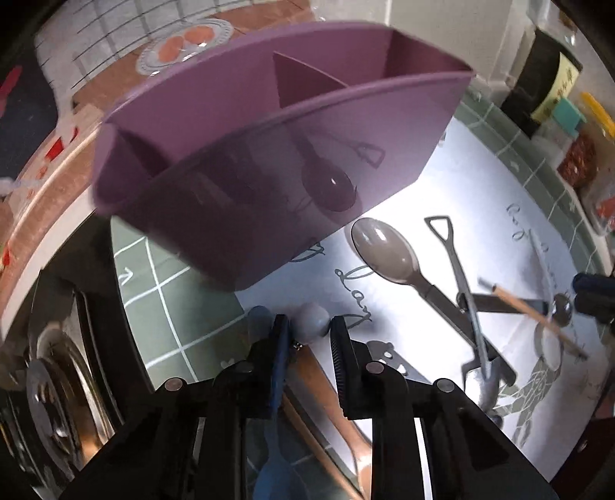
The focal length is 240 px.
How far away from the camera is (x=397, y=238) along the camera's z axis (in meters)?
0.15

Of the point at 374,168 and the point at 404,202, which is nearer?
the point at 374,168

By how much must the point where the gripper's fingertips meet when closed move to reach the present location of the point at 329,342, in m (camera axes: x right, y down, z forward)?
(0.012, 0.013, 0.001)

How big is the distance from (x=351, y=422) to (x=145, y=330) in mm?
144

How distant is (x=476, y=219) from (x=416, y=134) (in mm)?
103

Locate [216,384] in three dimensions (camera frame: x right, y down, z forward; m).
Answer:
(-0.031, 0.042, 0.069)

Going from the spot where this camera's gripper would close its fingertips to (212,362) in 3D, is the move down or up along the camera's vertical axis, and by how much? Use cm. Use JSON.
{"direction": "down", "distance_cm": 2.7}

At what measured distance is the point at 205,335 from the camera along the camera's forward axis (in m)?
0.13

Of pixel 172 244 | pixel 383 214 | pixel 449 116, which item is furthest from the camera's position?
pixel 383 214

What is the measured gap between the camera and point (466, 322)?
0.419 ft

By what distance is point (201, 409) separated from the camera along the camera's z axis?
6.4cm

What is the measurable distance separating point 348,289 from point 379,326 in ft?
0.10

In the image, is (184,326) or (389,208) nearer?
(184,326)

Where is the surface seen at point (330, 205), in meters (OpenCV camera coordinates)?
(0.011, -0.028, 0.121)

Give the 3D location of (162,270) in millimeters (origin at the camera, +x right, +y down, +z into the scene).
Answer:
(-105, 7, 147)

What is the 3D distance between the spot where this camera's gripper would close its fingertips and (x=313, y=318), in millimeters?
12

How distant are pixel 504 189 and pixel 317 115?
8.92 inches

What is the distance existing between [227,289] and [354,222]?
0.314 feet

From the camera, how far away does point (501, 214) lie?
0.524ft

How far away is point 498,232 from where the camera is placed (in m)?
0.15

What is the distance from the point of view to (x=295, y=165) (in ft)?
0.25

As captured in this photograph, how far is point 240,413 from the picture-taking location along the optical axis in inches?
2.27

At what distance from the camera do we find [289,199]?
0.09m

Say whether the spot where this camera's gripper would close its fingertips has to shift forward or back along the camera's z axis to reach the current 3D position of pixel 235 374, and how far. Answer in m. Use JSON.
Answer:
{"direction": "back", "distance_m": 0.056}

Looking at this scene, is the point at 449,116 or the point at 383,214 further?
the point at 383,214

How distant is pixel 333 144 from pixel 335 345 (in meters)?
0.08

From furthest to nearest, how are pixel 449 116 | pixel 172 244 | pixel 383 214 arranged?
pixel 383 214
pixel 449 116
pixel 172 244
